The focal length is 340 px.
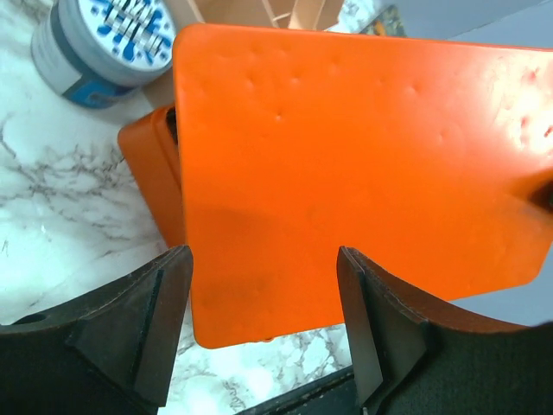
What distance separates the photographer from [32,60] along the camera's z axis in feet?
0.707

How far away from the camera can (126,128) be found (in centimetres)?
24.7

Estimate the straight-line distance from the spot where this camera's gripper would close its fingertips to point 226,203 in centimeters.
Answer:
5.0

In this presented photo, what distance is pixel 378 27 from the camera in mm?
695

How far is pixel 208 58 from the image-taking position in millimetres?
158

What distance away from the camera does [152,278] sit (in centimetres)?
10.3

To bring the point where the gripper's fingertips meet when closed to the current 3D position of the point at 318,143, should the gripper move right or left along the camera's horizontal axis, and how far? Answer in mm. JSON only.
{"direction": "right", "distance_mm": 29}

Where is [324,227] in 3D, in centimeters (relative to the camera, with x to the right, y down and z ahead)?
(2.8, 1.0, 21.2)

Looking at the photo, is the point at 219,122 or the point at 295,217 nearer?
the point at 219,122

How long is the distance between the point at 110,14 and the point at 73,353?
19.3cm

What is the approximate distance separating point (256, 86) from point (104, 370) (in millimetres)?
139

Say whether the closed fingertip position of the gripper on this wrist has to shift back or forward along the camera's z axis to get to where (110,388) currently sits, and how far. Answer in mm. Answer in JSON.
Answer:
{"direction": "back", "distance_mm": 72}

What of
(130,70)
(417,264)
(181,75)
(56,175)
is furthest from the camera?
(417,264)

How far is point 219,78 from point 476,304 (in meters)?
0.805

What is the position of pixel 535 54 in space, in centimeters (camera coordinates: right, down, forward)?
(16.3, -10.0, 21.4)

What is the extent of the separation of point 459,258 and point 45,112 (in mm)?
314

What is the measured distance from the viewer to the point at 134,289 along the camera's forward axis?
3.66 inches

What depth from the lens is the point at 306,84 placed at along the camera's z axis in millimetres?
176

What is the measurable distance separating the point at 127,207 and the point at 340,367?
36.3cm

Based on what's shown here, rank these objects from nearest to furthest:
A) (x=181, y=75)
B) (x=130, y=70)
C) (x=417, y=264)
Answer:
(x=181, y=75), (x=130, y=70), (x=417, y=264)

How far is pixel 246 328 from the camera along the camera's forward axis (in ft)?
0.729

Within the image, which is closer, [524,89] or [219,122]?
[219,122]

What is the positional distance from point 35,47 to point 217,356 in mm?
270

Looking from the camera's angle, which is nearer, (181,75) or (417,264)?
(181,75)

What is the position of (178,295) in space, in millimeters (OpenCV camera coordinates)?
(-38, 32, 128)

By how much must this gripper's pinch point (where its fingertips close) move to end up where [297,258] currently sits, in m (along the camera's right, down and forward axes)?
(0.018, 0.011, 0.065)

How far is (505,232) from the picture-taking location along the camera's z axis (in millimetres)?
269
